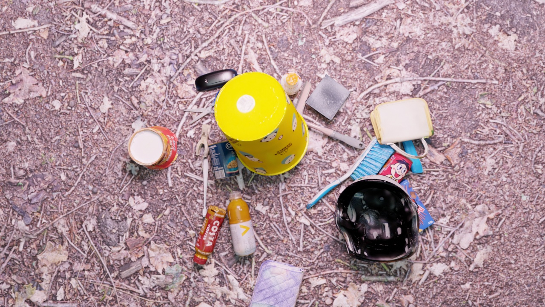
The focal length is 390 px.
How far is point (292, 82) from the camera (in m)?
1.131
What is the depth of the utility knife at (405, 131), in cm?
119.8
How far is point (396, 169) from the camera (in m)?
1.140
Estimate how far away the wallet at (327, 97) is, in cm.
119.1
